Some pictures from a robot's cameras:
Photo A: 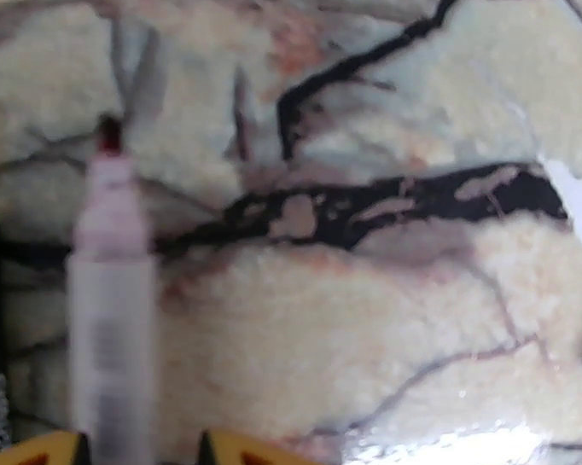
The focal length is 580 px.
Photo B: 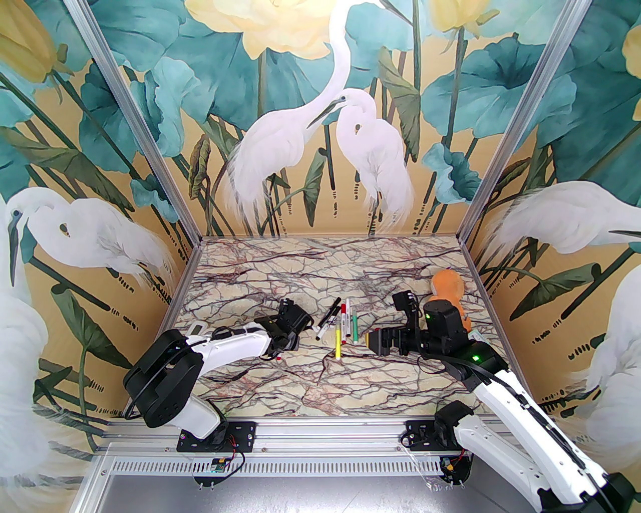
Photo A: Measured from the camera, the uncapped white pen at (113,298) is 95 millimetres away.
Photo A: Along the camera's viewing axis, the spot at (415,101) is 114 millimetres out.
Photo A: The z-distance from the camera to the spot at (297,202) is 113 millimetres.
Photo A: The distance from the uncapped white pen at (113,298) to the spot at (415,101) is 71 millimetres.
